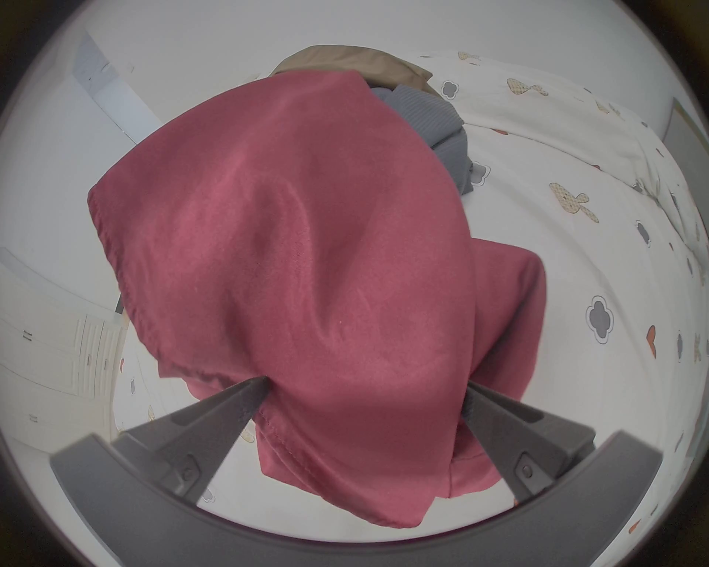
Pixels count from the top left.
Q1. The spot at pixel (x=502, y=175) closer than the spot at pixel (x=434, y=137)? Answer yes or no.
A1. No

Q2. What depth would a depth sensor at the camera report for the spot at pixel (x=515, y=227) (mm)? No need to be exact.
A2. 167

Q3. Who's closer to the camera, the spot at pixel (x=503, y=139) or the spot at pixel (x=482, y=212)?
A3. spot at pixel (x=482, y=212)

